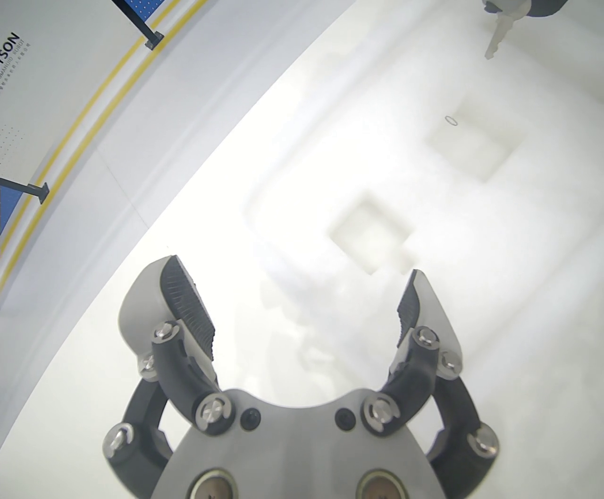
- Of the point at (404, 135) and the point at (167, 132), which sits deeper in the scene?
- the point at (167, 132)
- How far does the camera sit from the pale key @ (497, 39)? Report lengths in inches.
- 5.6 inches
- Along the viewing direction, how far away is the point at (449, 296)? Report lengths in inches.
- 5.2 inches
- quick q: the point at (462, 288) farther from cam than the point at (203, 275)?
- nope
